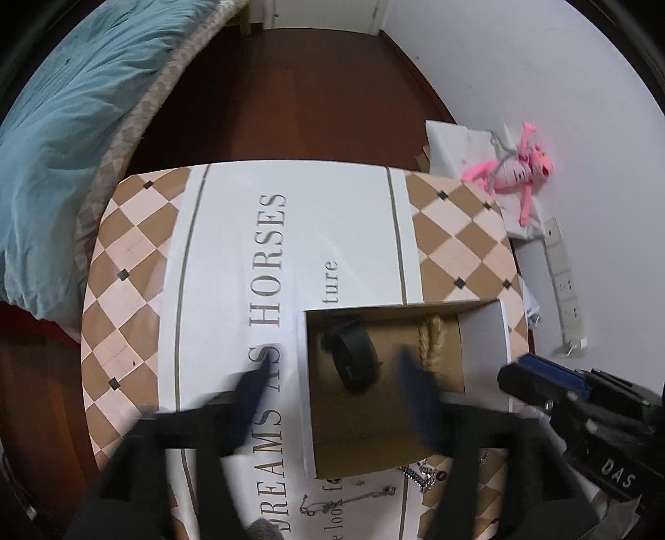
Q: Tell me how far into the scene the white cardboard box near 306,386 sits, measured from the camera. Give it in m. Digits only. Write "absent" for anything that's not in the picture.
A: 0.155
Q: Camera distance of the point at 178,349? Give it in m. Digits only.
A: 0.207
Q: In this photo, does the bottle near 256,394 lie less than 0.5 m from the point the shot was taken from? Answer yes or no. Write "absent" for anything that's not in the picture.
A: absent
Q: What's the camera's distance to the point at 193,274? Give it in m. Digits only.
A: 0.230
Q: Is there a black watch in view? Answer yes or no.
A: yes
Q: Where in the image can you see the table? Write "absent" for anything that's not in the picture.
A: 137,266
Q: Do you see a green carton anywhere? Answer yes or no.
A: no
